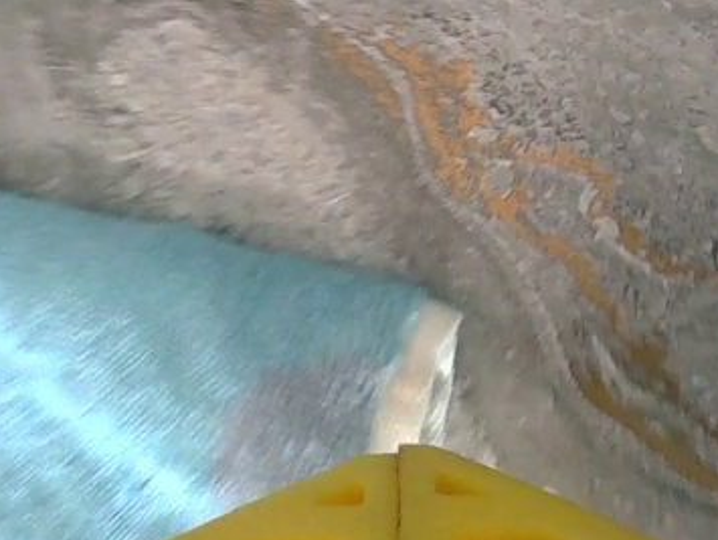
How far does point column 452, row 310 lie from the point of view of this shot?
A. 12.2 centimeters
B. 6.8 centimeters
A
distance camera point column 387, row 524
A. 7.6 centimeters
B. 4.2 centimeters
A
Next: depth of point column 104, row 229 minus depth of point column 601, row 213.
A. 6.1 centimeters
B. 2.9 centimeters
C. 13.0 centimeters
B
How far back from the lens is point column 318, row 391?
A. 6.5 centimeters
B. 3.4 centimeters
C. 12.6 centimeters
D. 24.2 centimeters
C
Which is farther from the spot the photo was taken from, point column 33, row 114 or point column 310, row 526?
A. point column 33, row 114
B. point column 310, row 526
A
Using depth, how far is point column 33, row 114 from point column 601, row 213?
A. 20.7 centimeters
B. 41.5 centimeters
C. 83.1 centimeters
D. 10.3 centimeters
D
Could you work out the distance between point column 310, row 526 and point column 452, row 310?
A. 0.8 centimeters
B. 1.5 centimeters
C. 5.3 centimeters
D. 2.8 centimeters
C
